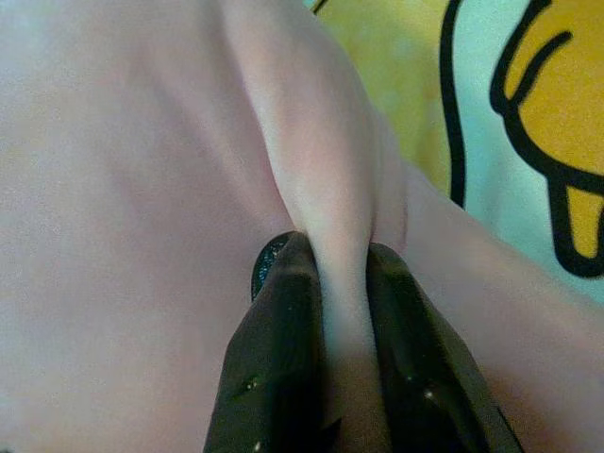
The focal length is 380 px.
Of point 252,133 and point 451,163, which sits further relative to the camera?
point 451,163

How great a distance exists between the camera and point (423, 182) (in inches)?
4.91

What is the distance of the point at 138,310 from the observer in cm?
9.9

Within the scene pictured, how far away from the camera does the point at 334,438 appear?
6.6 cm

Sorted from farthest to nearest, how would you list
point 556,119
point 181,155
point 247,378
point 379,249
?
point 556,119 > point 181,155 > point 379,249 > point 247,378

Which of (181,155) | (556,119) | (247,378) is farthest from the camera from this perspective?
(556,119)

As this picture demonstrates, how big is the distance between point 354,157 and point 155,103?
2.35 inches

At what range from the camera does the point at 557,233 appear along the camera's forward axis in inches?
4.52

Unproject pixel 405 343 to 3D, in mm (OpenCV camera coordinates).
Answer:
(18, 20, 64)

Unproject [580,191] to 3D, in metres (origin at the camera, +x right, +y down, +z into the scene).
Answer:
(0.088, -0.010, 0.118)

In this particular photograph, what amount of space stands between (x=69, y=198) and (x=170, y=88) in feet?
0.14

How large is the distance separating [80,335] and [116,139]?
0.05 m

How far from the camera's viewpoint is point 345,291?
0.256 feet

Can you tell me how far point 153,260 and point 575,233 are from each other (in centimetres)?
12.2

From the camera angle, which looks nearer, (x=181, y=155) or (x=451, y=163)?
(x=181, y=155)

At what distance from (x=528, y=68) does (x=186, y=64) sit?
12.8cm

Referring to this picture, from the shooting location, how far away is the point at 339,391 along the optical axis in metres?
0.07

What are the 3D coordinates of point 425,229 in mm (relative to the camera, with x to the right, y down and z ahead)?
(38, 2, 114)

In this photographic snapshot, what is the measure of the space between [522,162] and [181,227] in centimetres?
11.8

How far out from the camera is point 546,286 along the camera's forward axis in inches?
4.03

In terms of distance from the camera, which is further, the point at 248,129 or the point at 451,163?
the point at 451,163

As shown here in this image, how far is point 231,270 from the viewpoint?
0.10 metres

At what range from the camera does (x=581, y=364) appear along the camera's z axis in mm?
89
